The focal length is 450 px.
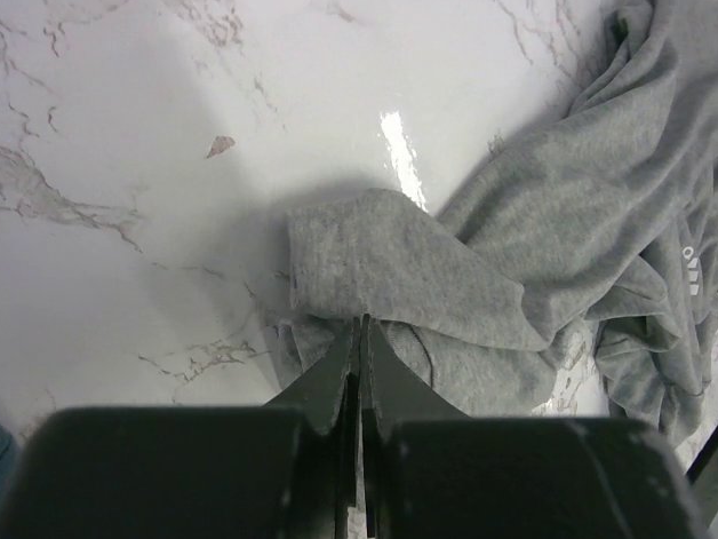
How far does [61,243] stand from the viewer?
0.14 metres

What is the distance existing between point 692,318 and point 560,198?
0.726ft

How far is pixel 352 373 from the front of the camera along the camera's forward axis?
97mm

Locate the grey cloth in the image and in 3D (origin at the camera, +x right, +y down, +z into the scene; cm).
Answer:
[403, 270], at (1.8, 0.1, 18.2)

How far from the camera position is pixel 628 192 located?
0.832ft

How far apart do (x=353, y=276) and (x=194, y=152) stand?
7.3cm

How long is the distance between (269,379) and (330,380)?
0.11m

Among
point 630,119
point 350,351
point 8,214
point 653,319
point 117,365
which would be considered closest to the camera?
point 350,351

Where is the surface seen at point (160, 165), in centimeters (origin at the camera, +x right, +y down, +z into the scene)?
(-6.8, -3.6, 15.5)

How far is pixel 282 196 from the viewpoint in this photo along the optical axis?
18.2 cm

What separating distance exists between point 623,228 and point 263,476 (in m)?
0.29

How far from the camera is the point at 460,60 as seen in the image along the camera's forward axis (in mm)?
221

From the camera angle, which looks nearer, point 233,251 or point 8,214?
point 8,214

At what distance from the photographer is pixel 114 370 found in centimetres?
15.7

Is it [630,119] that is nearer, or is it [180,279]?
[180,279]

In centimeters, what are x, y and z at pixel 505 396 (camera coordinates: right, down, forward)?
(6.8, 5.9, 20.5)

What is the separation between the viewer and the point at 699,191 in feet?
1.20

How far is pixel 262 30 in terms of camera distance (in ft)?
0.55
